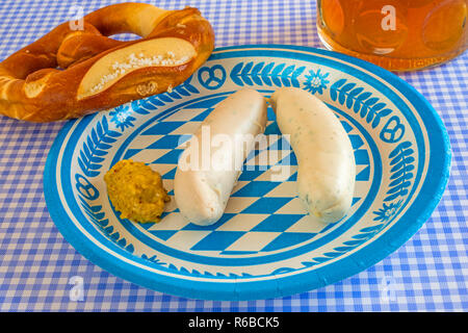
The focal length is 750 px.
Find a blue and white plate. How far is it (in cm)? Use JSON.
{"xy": [256, 201], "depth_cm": 43.3}
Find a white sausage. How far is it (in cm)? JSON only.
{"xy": [219, 159], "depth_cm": 41.9}
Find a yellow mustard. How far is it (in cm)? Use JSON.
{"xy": [136, 190], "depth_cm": 42.1}
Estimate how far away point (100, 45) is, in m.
0.500
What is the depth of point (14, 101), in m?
0.476
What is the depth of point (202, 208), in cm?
40.7
